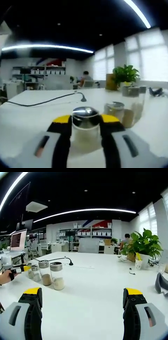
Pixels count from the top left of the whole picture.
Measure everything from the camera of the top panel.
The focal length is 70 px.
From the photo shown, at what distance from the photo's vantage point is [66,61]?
5197 millimetres

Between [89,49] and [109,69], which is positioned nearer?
[109,69]

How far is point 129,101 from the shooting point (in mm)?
160

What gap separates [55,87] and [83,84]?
145.6 cm

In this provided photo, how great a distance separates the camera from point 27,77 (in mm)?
2810

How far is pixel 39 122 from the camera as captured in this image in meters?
0.185

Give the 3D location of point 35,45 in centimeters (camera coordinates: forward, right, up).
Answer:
(261.2, -240.5, 185.5)

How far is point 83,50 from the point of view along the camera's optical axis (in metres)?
3.748

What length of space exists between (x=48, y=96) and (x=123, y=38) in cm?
329.1

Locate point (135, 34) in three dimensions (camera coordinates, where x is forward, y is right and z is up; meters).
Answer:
(1.774, 1.957, 1.878)

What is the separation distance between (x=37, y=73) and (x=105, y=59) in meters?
4.381

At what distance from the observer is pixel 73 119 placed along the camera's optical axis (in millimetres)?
102

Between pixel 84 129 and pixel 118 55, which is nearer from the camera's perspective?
pixel 84 129

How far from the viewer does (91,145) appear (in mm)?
101

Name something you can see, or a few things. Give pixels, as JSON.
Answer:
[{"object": "white table", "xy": [161, 122]}]

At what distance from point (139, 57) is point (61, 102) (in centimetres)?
272.1

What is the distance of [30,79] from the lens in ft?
13.278

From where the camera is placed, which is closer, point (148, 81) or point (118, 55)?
point (148, 81)
